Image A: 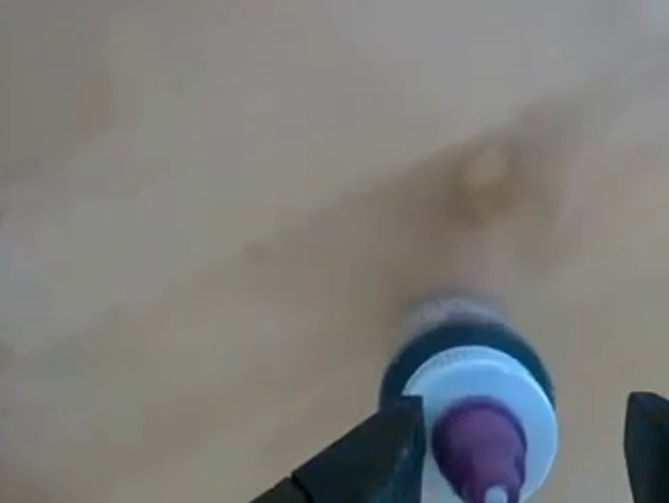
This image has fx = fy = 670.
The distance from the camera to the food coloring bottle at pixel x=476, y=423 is 10 cm.
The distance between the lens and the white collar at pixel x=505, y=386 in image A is 11 cm.
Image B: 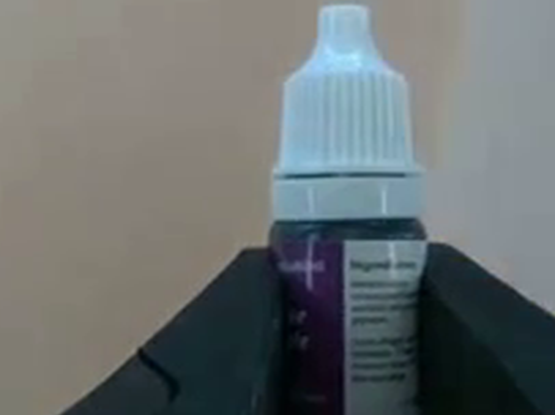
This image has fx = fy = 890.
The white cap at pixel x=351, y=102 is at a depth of 10 cm.
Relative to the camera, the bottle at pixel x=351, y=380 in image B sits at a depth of 9 cm.
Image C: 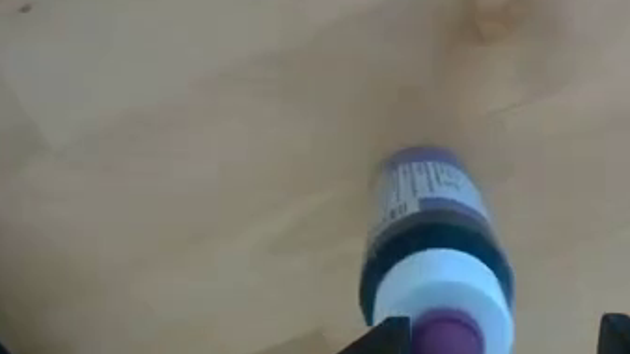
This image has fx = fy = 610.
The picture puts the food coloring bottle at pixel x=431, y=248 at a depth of 12 cm.
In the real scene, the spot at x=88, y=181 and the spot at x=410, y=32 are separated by 11 cm, point to point.
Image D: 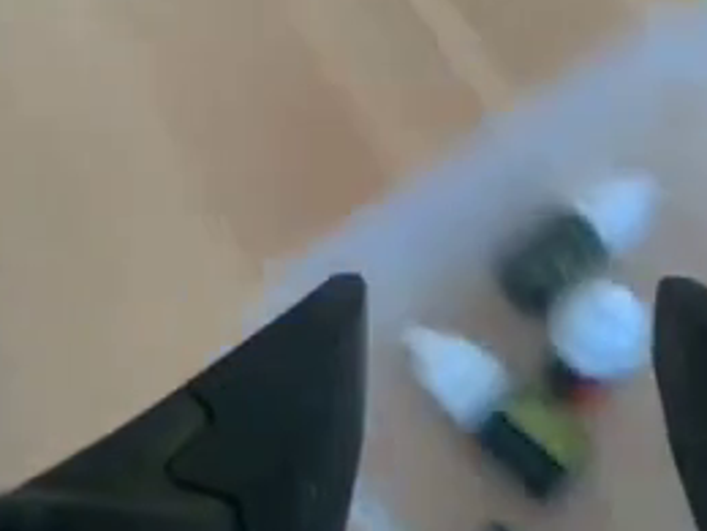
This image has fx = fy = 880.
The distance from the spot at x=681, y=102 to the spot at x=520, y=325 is 8 cm.
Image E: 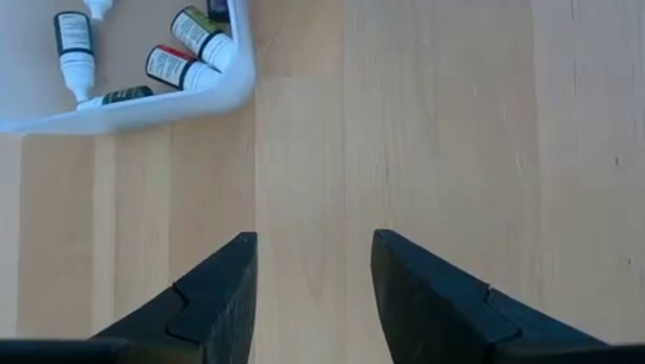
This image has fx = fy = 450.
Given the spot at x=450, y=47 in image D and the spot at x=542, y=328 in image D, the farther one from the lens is the spot at x=450, y=47 in image D.
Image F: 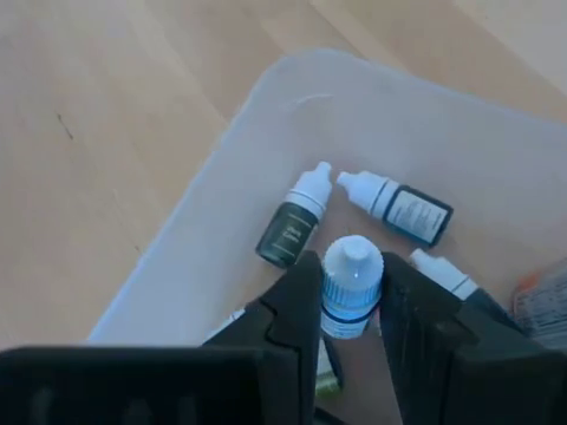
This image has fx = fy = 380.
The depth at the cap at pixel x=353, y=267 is 9 cm.
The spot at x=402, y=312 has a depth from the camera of 8 cm.
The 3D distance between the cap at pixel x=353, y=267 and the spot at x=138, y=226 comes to 13 cm.
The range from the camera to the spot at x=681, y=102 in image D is 24 cm.
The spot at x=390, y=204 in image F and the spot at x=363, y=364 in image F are 6 cm apart.
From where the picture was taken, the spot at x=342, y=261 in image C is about 21 cm away.
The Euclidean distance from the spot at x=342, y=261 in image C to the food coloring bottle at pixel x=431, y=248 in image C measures 9 cm.
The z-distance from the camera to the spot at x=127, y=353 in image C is 23 cm.
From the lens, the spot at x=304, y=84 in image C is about 19 cm away.
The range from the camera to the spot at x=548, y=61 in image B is 18 cm.
